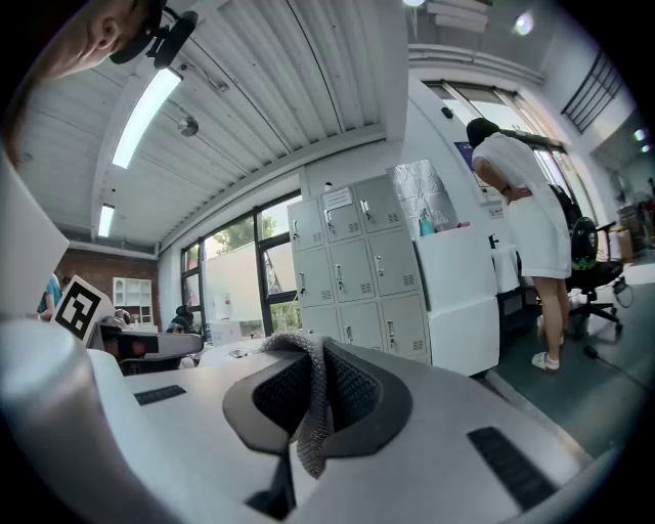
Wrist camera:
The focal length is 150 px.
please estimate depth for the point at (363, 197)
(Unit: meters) 1.125
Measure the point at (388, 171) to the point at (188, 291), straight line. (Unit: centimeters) 419.9
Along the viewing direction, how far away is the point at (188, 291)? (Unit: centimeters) 277.5
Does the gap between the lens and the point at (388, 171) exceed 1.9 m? No.
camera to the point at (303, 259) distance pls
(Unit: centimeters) 120.4
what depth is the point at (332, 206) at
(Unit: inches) 46.9
